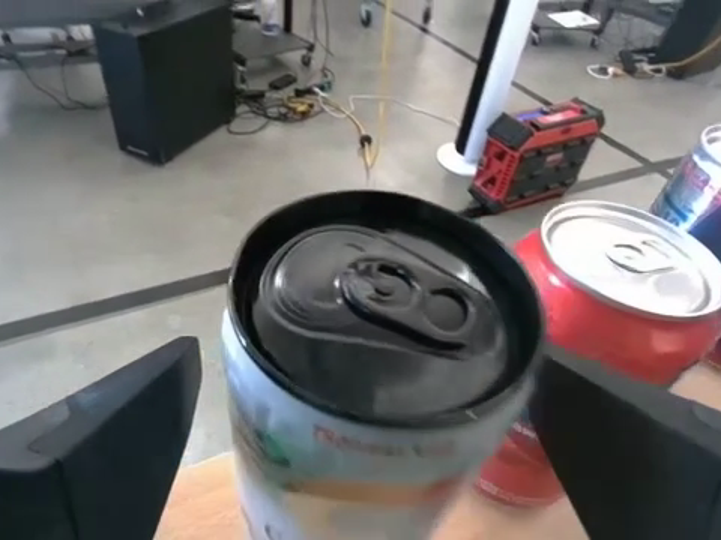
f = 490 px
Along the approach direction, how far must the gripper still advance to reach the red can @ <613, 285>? About 3.5 cm.
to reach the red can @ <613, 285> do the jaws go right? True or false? True.
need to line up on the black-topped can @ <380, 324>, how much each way 0.2 cm right and 1.5 cm up.
